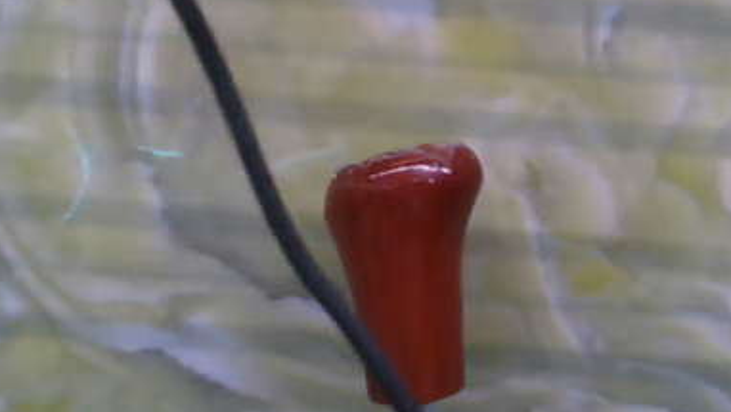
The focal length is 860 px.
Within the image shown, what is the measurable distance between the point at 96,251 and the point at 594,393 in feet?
0.593

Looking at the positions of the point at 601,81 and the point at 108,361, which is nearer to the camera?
the point at 601,81

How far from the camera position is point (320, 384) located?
1.009ft

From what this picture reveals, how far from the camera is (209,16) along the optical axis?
11.79 inches

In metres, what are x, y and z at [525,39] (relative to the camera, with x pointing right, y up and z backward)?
(0.054, 0.057, -0.290)

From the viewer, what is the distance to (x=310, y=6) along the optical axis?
11.62 inches

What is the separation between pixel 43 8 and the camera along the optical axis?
0.303m

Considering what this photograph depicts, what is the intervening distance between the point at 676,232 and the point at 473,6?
0.104 meters

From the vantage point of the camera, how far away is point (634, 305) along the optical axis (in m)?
0.295

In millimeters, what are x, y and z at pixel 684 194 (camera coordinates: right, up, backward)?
(110, 4, -290)

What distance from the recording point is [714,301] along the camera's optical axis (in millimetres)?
293

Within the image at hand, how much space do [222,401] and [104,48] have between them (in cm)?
12.8

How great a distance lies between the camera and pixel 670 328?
0.968ft

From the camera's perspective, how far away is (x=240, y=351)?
1.013 ft

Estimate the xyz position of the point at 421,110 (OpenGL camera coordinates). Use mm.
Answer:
(19, 33, -295)

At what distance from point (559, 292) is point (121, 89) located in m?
0.166

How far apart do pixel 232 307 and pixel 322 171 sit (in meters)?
0.057

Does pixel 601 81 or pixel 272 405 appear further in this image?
pixel 272 405

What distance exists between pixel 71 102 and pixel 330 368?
127 millimetres

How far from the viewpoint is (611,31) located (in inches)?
11.31
